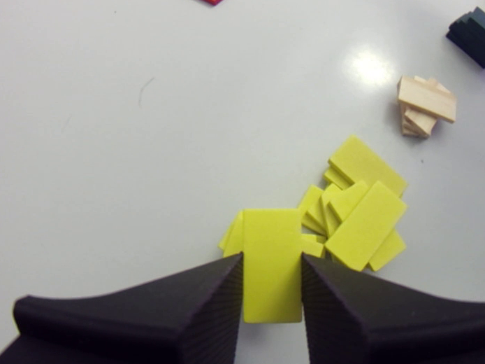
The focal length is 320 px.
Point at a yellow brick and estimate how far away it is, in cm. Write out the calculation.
Pixel: (273, 240)
Edges: (272, 209), (272, 322)
Span in the image = 322 - 209 = 113 px
True span ≈ 5.0 cm
Distance from the camera = focal length · true span / span in the image = 320 · 5.0 / 113 = 14.2 cm
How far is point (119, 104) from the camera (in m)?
0.192
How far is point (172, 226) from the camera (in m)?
0.171
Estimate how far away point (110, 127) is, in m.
0.188
